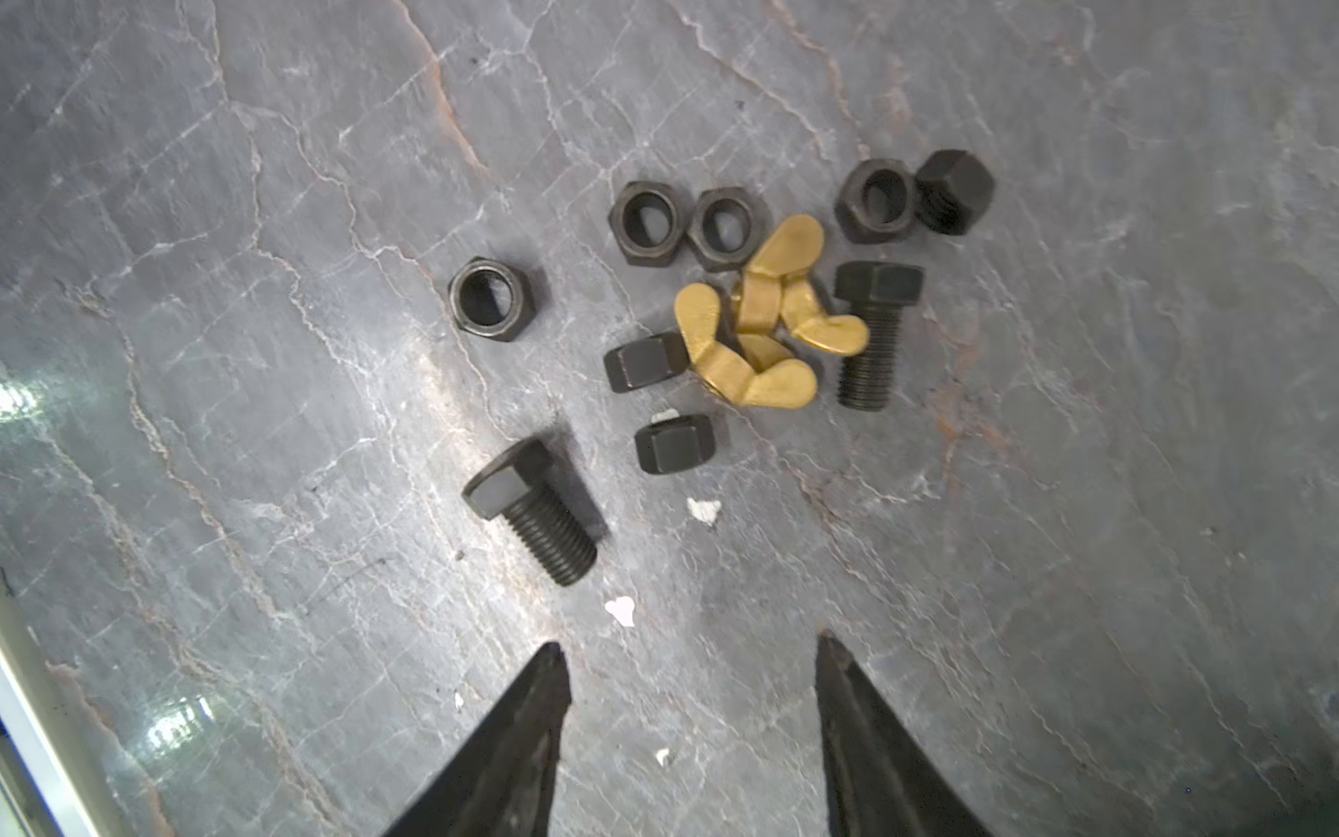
For horizontal centring in the image, the hex nut seen at (876, 199) has to move to the left.
To be in the horizontal centre of the wrist-camera image, the black bolt seen at (881, 286) would need to be nudged to the left.
